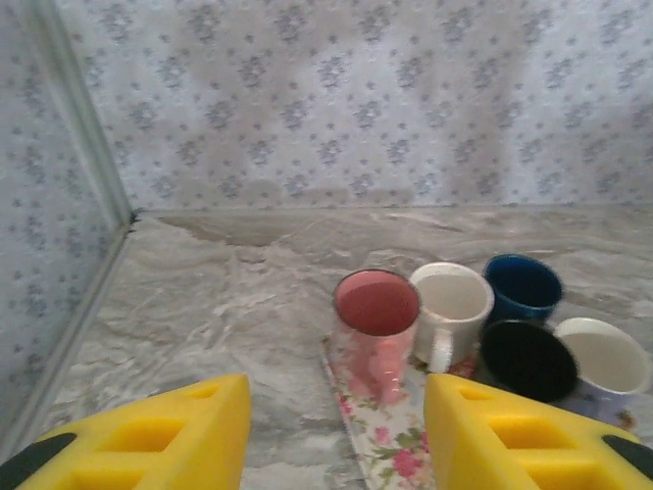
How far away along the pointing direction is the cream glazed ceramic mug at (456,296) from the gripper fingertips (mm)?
The cream glazed ceramic mug at (456,296): 337 millimeters.
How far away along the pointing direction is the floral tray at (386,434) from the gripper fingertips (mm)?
The floral tray at (386,434): 219 millimeters.
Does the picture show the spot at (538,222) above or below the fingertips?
In the picture, the spot at (538,222) is above the fingertips.
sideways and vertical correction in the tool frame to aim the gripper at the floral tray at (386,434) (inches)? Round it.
Aligning the claw with the floral tray at (386,434) in the tool frame takes 2 inches to the right and 11 inches down.
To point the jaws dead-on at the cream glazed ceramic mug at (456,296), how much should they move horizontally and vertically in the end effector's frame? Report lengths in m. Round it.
Shift 0.14 meters to the right and 0.19 meters down.
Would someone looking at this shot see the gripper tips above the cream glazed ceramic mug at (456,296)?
No.
